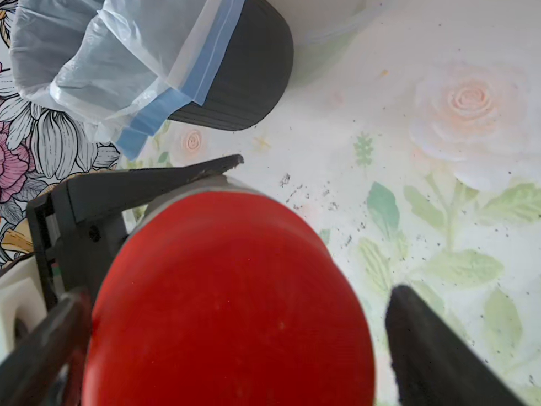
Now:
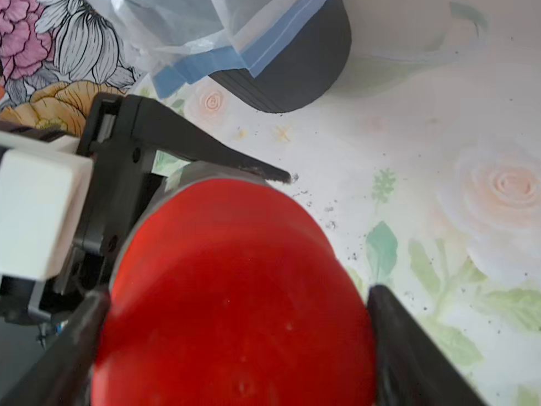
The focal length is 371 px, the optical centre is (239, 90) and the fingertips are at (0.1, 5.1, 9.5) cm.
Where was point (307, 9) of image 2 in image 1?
[226, 26]
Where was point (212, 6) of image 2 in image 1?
[138, 61]
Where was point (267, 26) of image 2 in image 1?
[194, 55]
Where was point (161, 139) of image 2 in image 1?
[105, 207]
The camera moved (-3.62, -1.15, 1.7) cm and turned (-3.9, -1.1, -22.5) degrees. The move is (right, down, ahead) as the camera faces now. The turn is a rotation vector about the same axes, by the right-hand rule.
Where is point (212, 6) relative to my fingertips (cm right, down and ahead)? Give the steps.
Match in image 1: (138, 61)
Lens distortion: small
With the camera's turn undone = (138, 61) rotated by (3.9, 1.1, 22.5) degrees = (168, 1)
Disparity in x = 168 - 212 = -44 px
Pixels from centre = 168 - 239 = -71 px
Depth = (focal length × move right - pixels from centre × move ahead) / disparity = (371 × (-3.62) - (-71) × 1.7) / (-44) = (-1343.02 - (-120.7)) / (-44) = -1222.32 / (-44) = 27.8 cm
Right of the camera ≈ -2.0 cm
Down from the camera ≈ -5.8 cm
From the fingertips = (right, down, depth) - fingertips = (-2.0, -5.8, 27.8) - (0.1, 5.1, 9.5) = (-2.1, -10.9, 18.3) cm
Between the fingers? no
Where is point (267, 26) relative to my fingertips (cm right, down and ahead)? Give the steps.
Match in image 1: (194, 55)
Lens distortion: small
With the camera's turn undone = (194, 55) rotated by (3.9, 1.1, 22.5) degrees = (222, 17)
Disparity in x = 222 - 267 = -45 px
Pixels from centre = 222 - 239 = -17 px
Depth = (focal length × move right - pixels from centre × move ahead) / disparity = (371 × (-3.62) - (-17) × 1.7) / (-45) = (-1343.02 - (-28.9)) / (-45) = -1314.12 / (-45) = 29.2 cm
Right of the camera ≈ 2.2 cm
Down from the camera ≈ -4.7 cm
From the fingertips = (right, down, depth) - fingertips = (2.2, -4.7, 29.2) - (0.1, 5.1, 9.5) = (2.1, -9.8, 19.7) cm
Between the fingers? no
